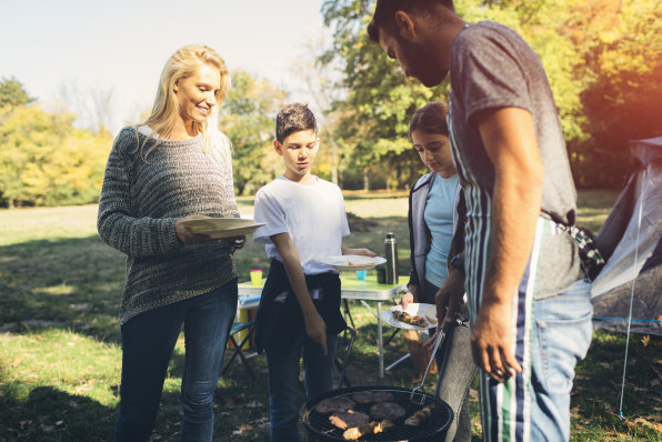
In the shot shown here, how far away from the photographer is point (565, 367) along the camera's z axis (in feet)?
3.99

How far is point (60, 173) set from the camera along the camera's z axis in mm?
32808

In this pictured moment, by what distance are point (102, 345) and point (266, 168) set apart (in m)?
35.8

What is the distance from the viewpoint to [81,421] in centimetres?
359

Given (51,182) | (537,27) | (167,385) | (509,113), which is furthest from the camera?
(51,182)

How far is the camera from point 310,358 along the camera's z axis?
252 cm

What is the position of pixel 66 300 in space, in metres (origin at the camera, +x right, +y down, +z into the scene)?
(-4.11, 1.23, 7.23)

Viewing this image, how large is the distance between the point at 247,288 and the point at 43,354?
244 cm

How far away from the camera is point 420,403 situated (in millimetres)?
2060

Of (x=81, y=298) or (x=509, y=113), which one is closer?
(x=509, y=113)

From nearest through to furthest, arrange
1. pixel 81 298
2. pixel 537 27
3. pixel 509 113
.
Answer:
pixel 509 113 → pixel 81 298 → pixel 537 27

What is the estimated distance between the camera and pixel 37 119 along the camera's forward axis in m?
33.7

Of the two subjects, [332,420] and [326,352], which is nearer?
[332,420]

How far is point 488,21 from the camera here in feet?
3.89

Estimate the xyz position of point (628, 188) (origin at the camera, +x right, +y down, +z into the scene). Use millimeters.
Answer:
(2491, -275, 3926)

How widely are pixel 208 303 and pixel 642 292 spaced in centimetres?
419

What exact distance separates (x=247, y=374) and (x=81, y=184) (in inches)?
1321

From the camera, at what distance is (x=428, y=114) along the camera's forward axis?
2.59 meters

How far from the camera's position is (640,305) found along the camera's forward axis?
4.52m

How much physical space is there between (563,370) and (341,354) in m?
3.82

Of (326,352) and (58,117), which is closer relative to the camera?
(326,352)

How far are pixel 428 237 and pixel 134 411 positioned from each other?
1.83 meters

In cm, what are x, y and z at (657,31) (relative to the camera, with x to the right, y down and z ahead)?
(743, -432, 1068)
